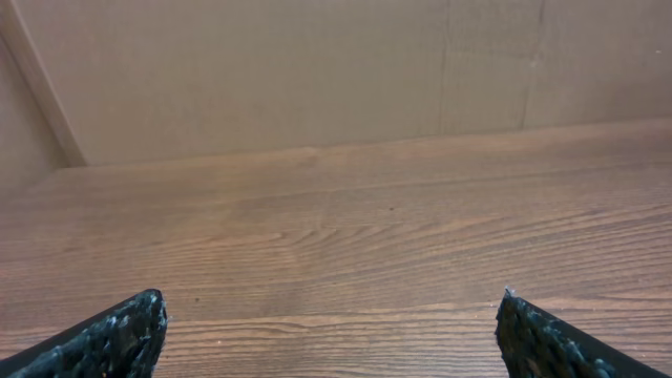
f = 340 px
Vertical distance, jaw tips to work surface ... 16.7 cm
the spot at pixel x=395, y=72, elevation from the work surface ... 11.7 cm
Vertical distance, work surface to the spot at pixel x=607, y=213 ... 0.0 cm
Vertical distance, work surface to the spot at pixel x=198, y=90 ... 11.8 cm
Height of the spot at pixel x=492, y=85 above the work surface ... 8.1 cm
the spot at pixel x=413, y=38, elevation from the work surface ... 16.7 cm
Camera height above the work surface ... 24.4 cm
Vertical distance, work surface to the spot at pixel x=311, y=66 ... 13.8 cm
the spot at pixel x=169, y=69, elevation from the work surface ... 15.7 cm
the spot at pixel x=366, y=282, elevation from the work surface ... 0.0 cm
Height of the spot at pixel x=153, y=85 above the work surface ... 13.5 cm
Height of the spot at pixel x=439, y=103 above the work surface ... 5.7 cm
